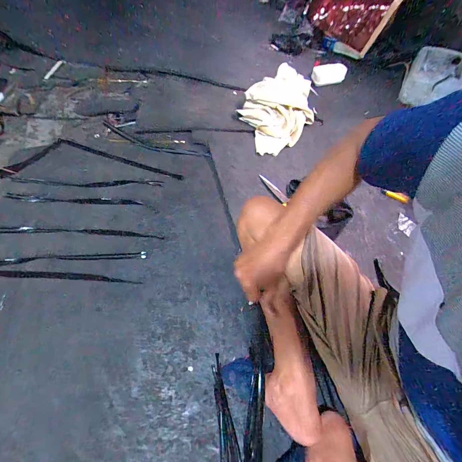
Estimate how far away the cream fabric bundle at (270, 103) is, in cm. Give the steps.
Endpoints: (247, 124), (309, 80)
True size: about 26.2 cm
Size in pixels = sqrt((309 - 247)^2 + (124 - 80)^2) = 76 px
Focal length: about 260 px
Depth = focal length * true size / size in pixels = 260 * 26.2 / 76 = 89.6 cm
